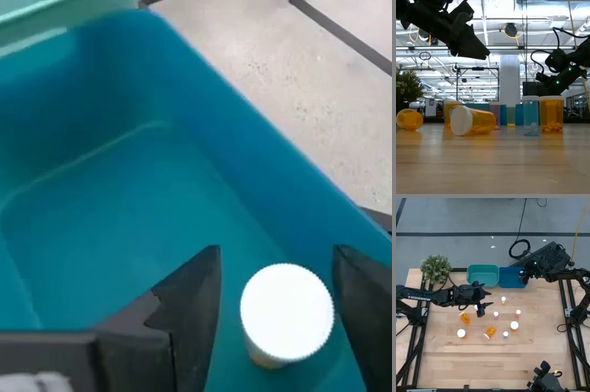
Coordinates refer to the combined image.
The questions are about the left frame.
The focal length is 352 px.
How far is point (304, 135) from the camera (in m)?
1.289
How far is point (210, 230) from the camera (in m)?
0.176
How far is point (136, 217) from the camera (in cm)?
18.1
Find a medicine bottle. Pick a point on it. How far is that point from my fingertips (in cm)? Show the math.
Where the fingertips would meet: pixel (275, 257), depth ≈ 10.9 cm
Medicine bottle: pixel (286, 311), depth ≈ 9.3 cm
Ahead = object depth − fingertip depth = 9.3 − 10.9 = -1.6 cm
Right of the fingertips ≈ 0.1 cm
Down from the fingertips ≈ 1.2 cm
Total distance = √(ahead² + right² + down²) = √((-1.6)² + 0.1² + 1.2²) = 2.0 cm
